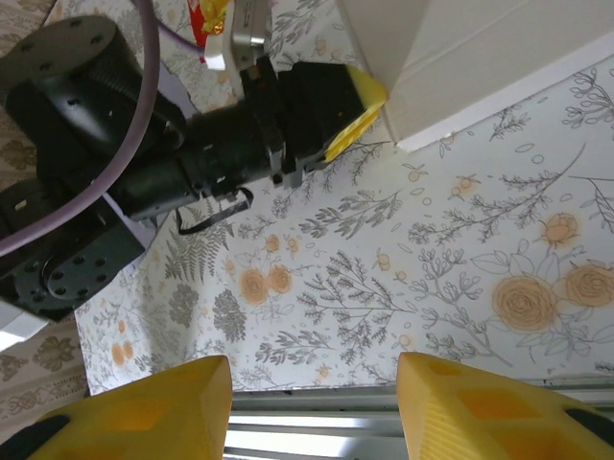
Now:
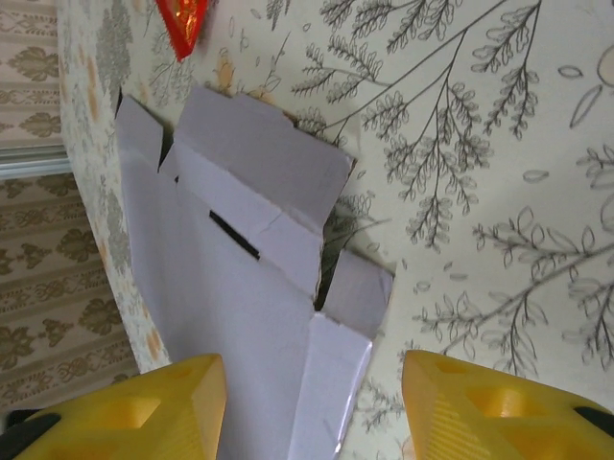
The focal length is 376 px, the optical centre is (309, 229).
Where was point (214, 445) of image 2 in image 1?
on the gripper
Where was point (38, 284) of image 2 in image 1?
out of view
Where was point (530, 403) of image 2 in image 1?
on the gripper
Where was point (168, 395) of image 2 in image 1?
on the gripper
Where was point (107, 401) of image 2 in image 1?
on the gripper
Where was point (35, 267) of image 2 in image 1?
out of view
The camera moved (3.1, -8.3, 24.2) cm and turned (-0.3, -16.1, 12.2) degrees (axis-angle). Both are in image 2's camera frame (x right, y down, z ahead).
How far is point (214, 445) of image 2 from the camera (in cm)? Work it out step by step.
Same point in image 1: it moves with the camera, so can't triangulate
Depth ≈ 8.4 cm
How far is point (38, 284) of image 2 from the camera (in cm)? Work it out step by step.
Same point in image 1: out of view, so can't triangulate
Depth ≈ 63.5 cm
